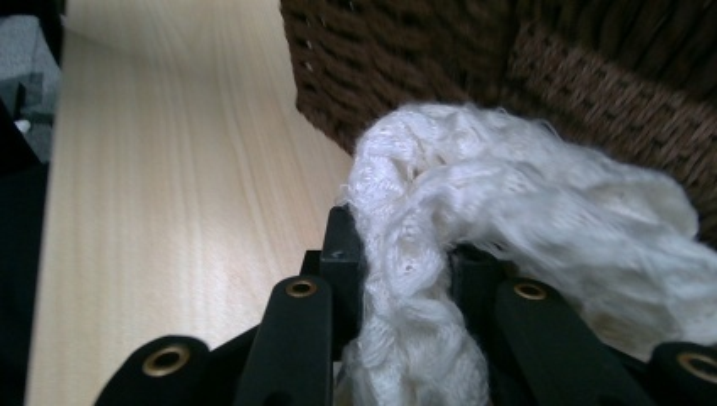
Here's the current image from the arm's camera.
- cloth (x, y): (509,193)
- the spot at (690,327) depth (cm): 6.4
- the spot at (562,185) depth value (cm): 7.1
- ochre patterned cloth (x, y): No ochre patterned cloth in view
